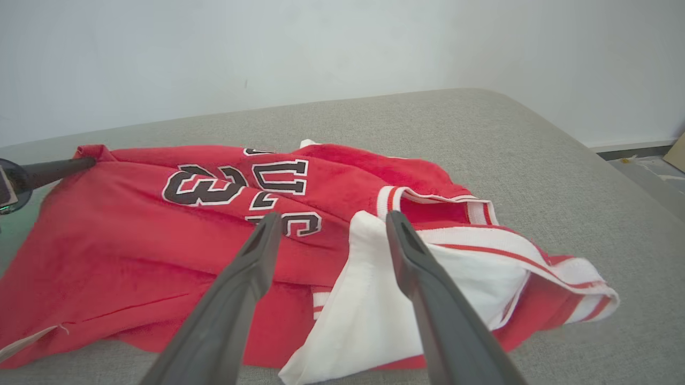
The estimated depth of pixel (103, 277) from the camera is 19.8cm.
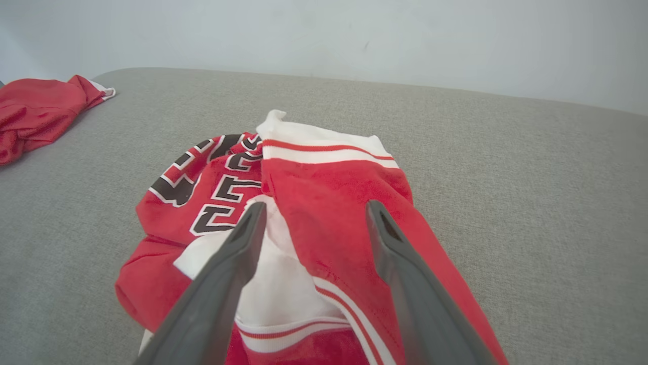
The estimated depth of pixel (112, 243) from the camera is 22.4cm.
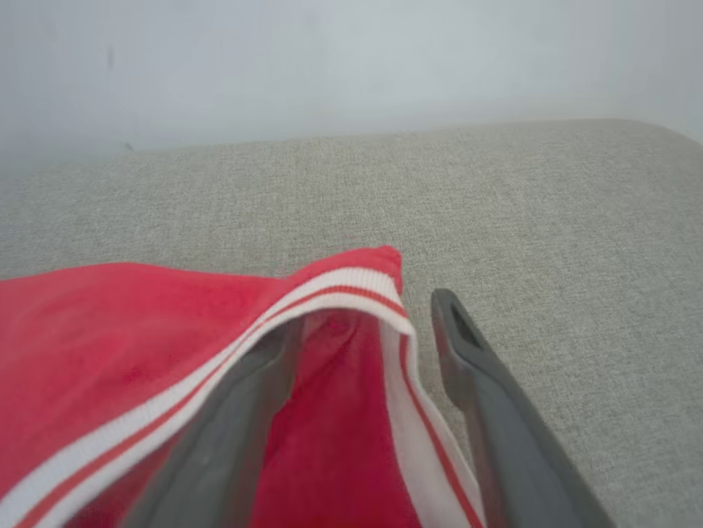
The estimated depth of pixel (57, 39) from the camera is 29.9cm.
